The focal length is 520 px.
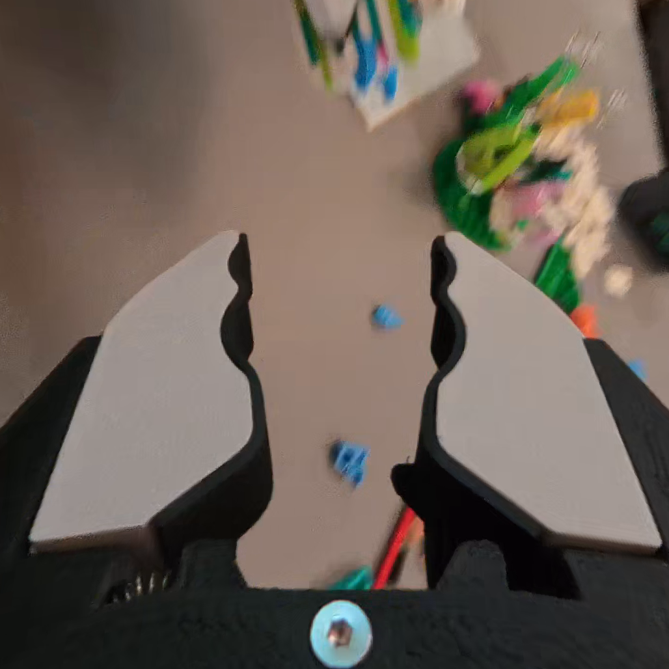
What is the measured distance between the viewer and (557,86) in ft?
0.94

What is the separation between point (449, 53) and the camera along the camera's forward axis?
0.31 meters

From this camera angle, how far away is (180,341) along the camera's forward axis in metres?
0.09

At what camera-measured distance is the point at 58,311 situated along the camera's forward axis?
0.18 meters

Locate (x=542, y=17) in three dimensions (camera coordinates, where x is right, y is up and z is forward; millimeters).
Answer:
(164, 251, 379)

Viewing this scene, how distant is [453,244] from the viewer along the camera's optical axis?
117mm

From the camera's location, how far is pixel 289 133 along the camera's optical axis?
238 millimetres

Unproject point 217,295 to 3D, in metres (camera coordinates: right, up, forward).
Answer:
(-0.023, 0.009, 0.102)

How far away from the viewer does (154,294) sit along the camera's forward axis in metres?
0.10

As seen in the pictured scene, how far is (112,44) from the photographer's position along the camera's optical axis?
19.5 cm

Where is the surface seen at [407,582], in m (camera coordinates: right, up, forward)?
(0.034, -0.109, 0.255)

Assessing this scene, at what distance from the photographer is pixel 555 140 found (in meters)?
0.36
